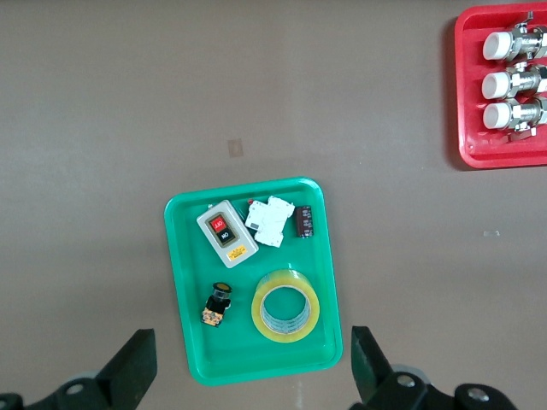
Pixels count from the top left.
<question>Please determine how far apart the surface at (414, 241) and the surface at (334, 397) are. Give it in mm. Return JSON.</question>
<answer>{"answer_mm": 319}</answer>
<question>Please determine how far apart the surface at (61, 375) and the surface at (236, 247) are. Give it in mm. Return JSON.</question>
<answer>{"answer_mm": 400}</answer>
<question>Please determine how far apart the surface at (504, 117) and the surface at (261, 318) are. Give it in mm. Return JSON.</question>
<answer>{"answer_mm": 510}</answer>
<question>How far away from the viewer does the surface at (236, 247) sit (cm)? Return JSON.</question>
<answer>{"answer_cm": 52.3}</answer>
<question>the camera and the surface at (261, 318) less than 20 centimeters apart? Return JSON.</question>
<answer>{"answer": false}</answer>
